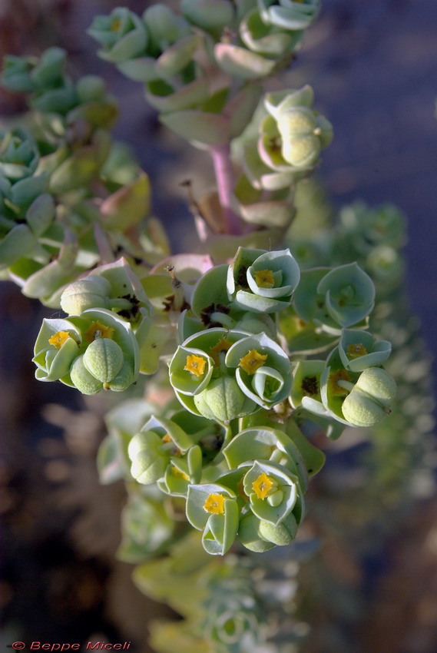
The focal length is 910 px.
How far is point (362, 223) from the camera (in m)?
0.166
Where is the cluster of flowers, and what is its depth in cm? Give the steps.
Location: (227, 379)
Endpoints: (46, 321), (375, 422)
Size in the image = √((375 - 46)² + (422 - 321)²) = 344 px
Actual size ≈ 3.7 cm
Depth = focal length · actual size / size in the image = 910 · 3.7 / 344 = 9.8 cm
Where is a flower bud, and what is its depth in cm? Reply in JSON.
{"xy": [263, 280], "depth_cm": 9.7}
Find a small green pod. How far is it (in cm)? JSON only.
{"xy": [104, 359], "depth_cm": 9.1}
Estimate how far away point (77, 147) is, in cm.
13.1
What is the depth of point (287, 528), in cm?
9.4
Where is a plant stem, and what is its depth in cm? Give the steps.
Location: (226, 187)
Endpoints: (219, 145), (233, 234)
Size in the image = √((233 - 219)² + (234 - 145)²) = 90 px
Actual size ≈ 1.3 cm
Depth = focal length · actual size / size in the image = 910 · 1.3 / 90 = 13.1 cm
